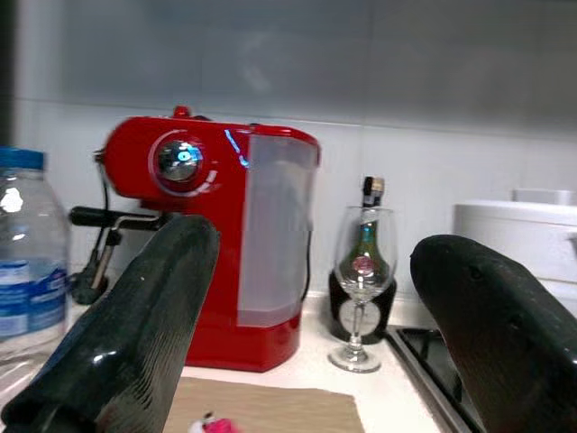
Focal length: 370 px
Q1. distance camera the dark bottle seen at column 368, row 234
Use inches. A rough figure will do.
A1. Its depth is about 18 in.

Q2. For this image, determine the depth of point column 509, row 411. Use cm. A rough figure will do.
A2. About 7 cm.

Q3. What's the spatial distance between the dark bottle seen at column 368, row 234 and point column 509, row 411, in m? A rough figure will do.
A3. That's roughly 0.40 m.

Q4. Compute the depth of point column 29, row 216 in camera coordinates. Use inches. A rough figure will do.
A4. Looks like 9 in.

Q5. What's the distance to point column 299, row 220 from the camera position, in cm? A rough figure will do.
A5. It's about 42 cm away.

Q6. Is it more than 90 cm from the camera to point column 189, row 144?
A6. no

